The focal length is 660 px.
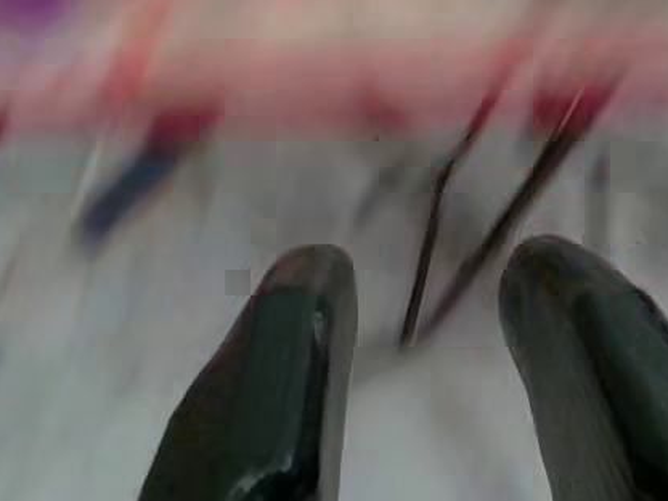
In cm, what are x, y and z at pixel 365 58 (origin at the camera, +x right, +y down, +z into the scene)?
(1.4, -8.3, 27.7)

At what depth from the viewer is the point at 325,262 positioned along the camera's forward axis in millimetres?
85

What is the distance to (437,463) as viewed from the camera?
895 mm

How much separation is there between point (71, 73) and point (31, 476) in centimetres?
88.5

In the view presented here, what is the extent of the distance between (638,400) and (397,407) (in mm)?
921

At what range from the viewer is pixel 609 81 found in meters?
0.230

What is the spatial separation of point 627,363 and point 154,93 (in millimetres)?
279

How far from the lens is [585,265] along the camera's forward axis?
8.2cm

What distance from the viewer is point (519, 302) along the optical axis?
9.6 cm

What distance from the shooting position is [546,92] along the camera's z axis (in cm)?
23.9

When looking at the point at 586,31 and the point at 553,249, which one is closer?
the point at 553,249

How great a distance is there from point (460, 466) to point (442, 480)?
31mm

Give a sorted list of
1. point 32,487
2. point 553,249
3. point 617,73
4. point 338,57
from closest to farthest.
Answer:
point 553,249 → point 617,73 → point 338,57 → point 32,487

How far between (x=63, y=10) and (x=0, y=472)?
3.031ft

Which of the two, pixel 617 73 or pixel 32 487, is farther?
pixel 32 487

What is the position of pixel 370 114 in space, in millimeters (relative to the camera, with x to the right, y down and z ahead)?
(15, -55, 264)

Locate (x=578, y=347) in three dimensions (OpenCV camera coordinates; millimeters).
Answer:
(26, 11, 69)

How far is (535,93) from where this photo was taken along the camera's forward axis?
240mm

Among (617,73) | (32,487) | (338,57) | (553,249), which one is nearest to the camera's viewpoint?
(553,249)

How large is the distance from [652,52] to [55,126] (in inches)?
10.53

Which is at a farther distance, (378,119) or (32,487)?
(32,487)

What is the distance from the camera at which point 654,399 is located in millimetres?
59

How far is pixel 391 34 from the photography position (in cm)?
28.5
